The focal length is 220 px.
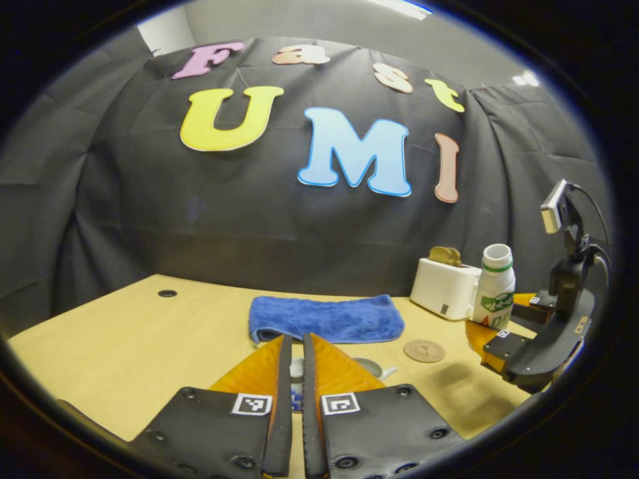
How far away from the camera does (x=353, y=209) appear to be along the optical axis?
70.0cm

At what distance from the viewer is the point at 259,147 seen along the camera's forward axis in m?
0.637

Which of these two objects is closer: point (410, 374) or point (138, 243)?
point (410, 374)

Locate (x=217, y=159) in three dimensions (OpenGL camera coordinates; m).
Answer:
(-0.330, 0.307, -0.613)

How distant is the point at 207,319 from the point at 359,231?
0.545 m

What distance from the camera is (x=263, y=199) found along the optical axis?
0.658 m

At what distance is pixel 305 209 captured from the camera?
2.232 feet

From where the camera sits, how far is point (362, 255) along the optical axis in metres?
0.724

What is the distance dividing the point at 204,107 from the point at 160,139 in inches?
8.37

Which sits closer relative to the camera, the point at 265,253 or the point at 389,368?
the point at 389,368

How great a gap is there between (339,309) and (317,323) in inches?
3.69

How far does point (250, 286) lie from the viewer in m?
0.698

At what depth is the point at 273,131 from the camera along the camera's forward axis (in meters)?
0.640

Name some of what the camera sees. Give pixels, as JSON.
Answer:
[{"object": "lid", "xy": [296, 368]}]

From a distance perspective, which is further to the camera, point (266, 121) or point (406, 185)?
point (406, 185)

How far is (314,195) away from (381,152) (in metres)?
0.310

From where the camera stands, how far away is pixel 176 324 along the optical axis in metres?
0.358

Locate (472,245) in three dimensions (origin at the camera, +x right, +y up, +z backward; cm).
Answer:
(68.0, -2.6, -77.1)
